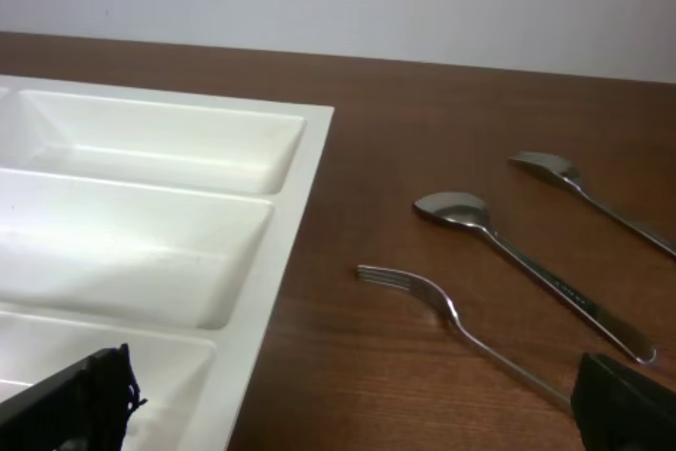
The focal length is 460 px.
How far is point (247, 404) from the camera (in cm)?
24.3
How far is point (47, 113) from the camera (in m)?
0.385
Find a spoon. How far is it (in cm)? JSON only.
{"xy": [457, 210], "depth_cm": 35.2}
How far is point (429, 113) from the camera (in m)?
0.489
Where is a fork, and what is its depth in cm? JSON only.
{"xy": [548, 167], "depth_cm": 39.9}
